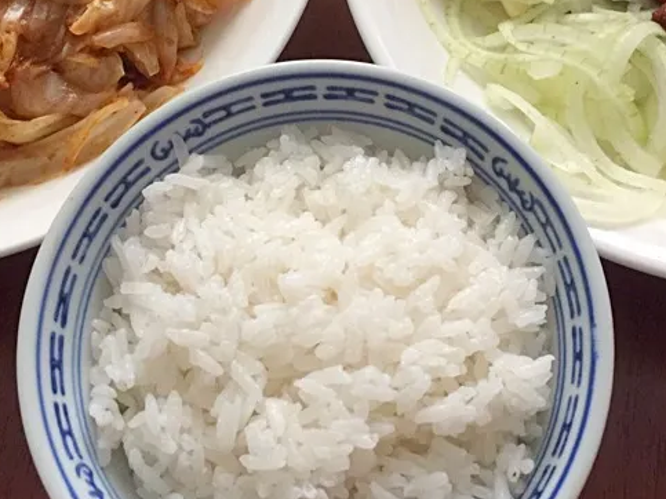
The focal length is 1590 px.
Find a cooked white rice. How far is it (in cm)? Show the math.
Location: (321, 354)
Edges: (94, 363), (545, 346)
Size in pixels = √((545 − 94)² + (363 − 346)²) = 451 px
Physical size ≈ 9.3 cm
Depth = focal length × physical size ÷ size in pixels = 1590 × 9.3 ÷ 451 = 32.8 cm
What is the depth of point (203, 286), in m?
0.33
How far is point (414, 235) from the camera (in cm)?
33.5
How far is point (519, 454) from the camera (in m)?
0.33
